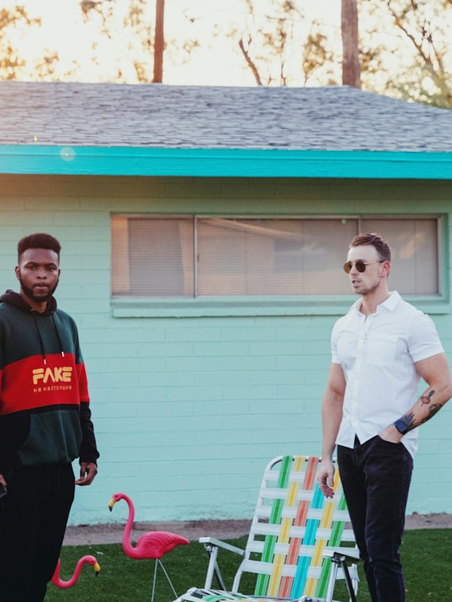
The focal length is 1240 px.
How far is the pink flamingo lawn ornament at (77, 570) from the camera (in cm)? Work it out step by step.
Edge pixels: (51, 581), (95, 557)
Real size ~ 22.3 cm
Size in pixels = sqrt((95 - 51)**2 + (581 - 557)**2) = 50 px
Distance from the camera = focal length * real size / size in pixels = 1240 * 22.3 / 50 = 553.0 cm
